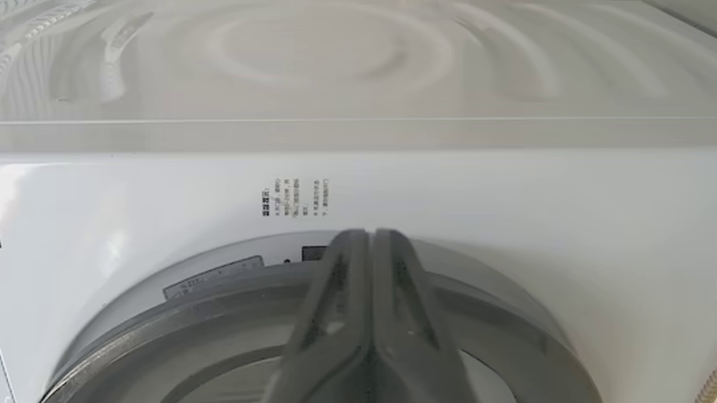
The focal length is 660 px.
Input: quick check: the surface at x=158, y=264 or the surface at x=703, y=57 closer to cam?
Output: the surface at x=158, y=264
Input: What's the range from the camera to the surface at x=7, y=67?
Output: ~55 cm
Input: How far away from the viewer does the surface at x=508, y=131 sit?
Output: ~48 cm
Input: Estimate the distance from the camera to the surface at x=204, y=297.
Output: ~44 cm
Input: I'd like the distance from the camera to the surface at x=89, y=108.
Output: ~49 cm
